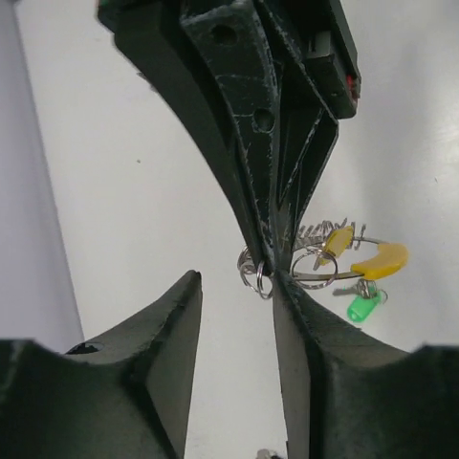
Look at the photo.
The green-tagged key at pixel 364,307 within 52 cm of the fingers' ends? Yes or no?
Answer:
Yes
